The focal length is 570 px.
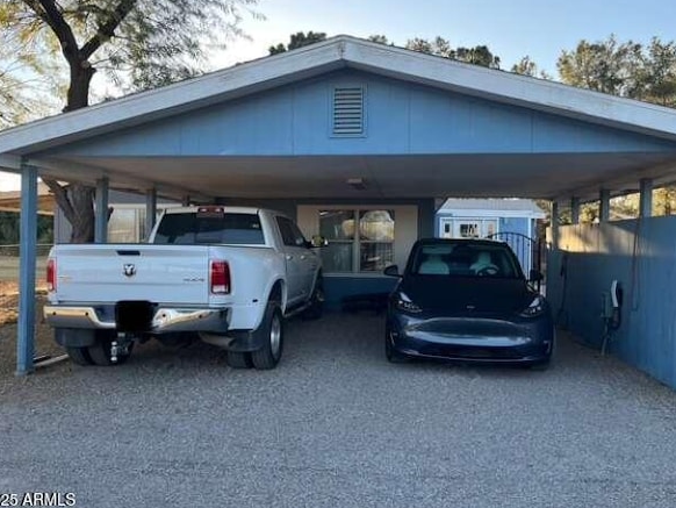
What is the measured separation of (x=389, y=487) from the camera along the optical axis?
3792 millimetres

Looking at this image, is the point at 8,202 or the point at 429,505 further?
the point at 8,202

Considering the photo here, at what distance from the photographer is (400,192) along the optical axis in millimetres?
11487

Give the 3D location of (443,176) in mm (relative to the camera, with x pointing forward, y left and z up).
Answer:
(8878, -1637, 1212)

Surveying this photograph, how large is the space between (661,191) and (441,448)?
15982mm

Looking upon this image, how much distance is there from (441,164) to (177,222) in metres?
3.63

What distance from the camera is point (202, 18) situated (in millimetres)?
12396

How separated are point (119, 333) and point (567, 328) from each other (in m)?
8.01

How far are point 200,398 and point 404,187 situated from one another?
240 inches

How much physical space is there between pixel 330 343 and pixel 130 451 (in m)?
4.51

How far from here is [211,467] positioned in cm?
412

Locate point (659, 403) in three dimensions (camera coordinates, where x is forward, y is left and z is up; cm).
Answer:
(575, -324, -151)

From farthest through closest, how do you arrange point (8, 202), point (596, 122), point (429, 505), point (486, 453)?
point (8, 202) → point (596, 122) → point (486, 453) → point (429, 505)

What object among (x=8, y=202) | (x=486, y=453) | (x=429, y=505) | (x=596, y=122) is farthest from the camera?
(x=8, y=202)

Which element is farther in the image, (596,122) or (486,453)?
(596,122)

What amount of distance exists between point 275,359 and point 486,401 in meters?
2.63

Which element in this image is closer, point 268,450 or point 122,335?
point 268,450

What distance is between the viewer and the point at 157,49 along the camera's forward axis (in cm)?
1214

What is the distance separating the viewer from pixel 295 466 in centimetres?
414

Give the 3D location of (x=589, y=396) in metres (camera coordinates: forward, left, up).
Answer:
(5.94, -2.62, -1.49)

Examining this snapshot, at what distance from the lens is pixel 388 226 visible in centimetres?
1297

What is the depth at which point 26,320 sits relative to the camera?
6.95 meters

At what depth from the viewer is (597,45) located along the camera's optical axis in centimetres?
2380
